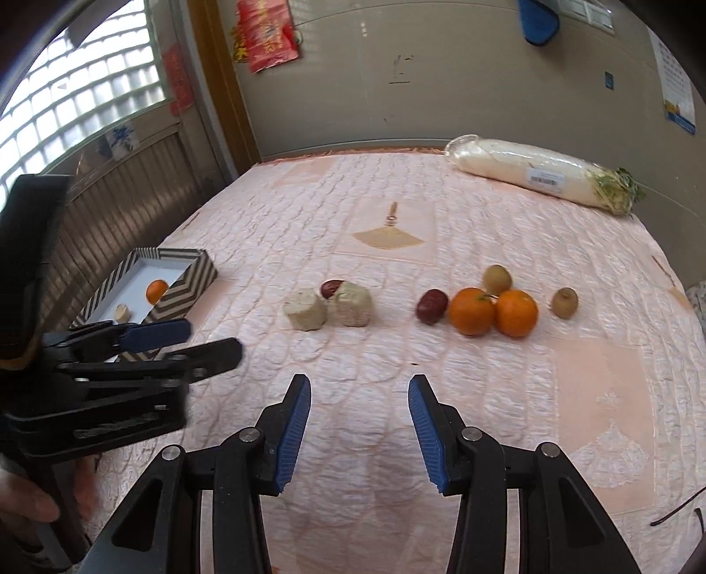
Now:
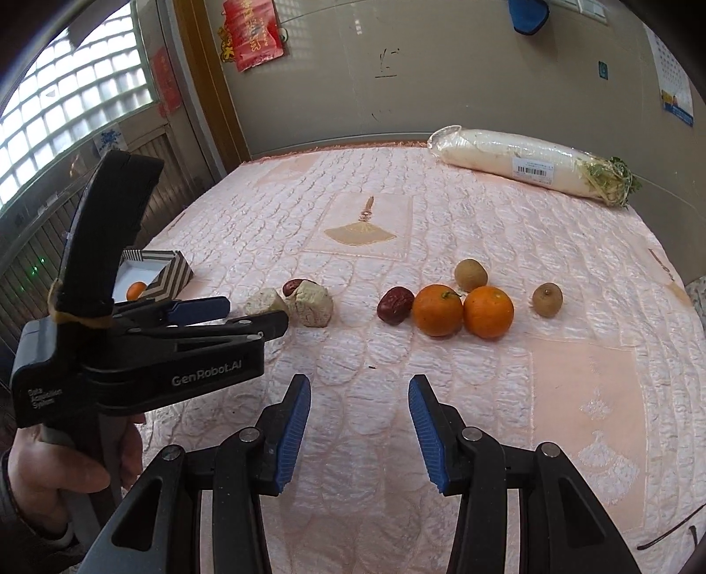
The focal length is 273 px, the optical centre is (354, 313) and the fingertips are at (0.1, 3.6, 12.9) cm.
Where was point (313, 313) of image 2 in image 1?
[355, 313]
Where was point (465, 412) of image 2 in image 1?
[500, 403]
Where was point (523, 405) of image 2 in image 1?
[549, 396]
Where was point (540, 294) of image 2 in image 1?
[559, 297]
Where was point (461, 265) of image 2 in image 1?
[489, 270]
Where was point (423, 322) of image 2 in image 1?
[460, 322]
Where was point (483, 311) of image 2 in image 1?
[513, 312]
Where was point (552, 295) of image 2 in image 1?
[570, 298]
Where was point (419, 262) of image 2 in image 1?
[448, 267]
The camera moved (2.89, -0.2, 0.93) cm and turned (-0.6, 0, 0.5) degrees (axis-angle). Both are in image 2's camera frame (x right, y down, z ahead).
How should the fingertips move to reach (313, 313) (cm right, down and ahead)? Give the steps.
In image 1: (355, 313)
Lens distortion: small
With the camera's turn undone = (355, 313) rotated by (0.6, 0, -0.5) degrees = (355, 310)
Parallax in x = 355 - 313 = 42 px
Pixels from centre = 355 - 354 = 1 px
Depth = (focal length * move right - pixels from centre * move ahead) / parallax = (273 * 2.89 - 1 * 0.93) / 42 = (788.97 - 0.93) / 42 = 788.04 / 42 = 18.8 cm
Right of the camera = (x - centre x) * depth / focal length = (313 - 354) * 18.8 / 273 = -2.8 cm
Down from the camera = (y - centre y) * depth / focal length = (313 - 313) * 18.8 / 273 = 0.0 cm
Offset = (right, down, depth) - fingertips = (-2.8, 0.0, 18.8) - (0.1, 3.6, 12.9) = (-2.9, -3.6, 5.9) cm
Between the fingers? no
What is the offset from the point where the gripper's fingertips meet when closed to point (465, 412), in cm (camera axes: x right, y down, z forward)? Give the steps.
In image 1: (500, 403)
Lens distortion: too large to triangulate
Depth: about 13.6 cm
Right of the camera: about 6.2 cm
Down from the camera: about 5.5 cm
Offset = (right, down, depth) - fingertips = (6.2, 5.5, 13.6) - (0.1, 3.6, 12.9) = (6.1, 1.9, 0.7) cm
Between the fingers? no
